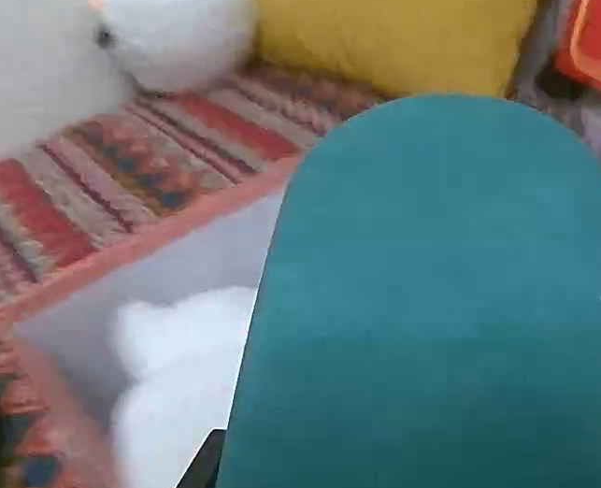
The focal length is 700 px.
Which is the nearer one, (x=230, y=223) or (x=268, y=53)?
(x=230, y=223)

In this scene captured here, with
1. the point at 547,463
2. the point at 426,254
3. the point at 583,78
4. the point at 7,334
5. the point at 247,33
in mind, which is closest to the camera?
the point at 547,463

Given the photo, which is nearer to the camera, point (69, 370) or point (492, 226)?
point (492, 226)

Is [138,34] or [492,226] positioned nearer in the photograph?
[492,226]

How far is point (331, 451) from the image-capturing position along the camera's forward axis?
0.272ft

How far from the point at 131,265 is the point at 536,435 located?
29.5cm

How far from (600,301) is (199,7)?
26.39 inches

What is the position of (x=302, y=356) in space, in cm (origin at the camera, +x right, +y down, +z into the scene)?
(0.0, 1.5, 9.2)

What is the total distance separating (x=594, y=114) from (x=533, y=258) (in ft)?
2.106

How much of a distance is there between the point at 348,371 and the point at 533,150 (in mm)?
49

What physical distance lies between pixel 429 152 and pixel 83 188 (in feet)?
1.790

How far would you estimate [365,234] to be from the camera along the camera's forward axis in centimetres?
10.4

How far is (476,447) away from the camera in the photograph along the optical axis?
0.079 meters

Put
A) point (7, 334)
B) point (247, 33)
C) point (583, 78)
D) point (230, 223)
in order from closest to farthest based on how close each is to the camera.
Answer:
point (7, 334), point (230, 223), point (583, 78), point (247, 33)

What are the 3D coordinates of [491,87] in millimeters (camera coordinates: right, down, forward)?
(185, -156, 652)

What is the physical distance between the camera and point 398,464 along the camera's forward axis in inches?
3.15

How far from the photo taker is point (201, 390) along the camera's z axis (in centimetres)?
29.7

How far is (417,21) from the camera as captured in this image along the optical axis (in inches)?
26.19

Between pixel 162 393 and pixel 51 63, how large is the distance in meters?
0.536

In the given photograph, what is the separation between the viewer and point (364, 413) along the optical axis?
85 millimetres

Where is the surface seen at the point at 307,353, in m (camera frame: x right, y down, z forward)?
(0.001, 0.015, 0.093)

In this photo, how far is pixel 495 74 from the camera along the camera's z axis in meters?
0.652

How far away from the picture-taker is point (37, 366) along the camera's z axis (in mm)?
288
